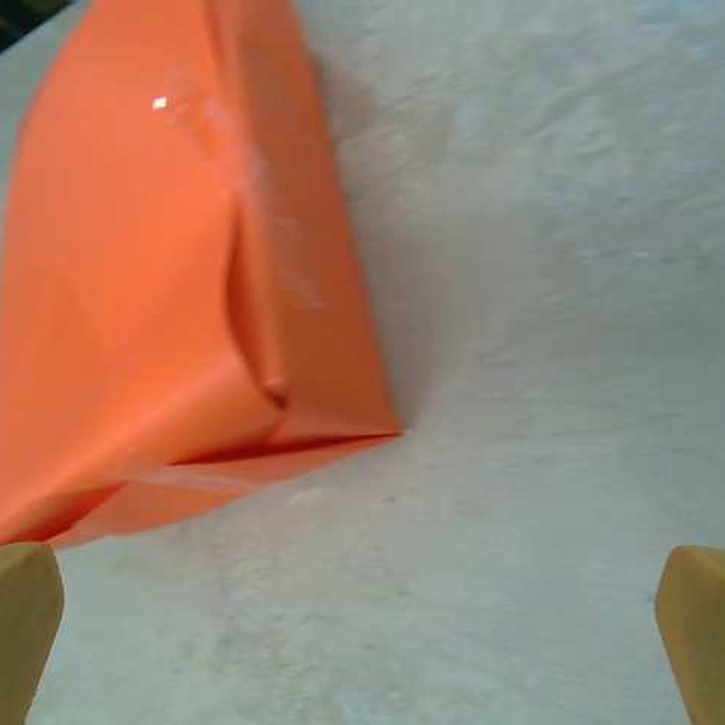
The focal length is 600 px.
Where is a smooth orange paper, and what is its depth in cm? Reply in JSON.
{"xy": [185, 354], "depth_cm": 17.2}
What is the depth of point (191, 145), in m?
0.206
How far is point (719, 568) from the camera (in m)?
0.082
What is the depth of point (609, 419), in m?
0.179
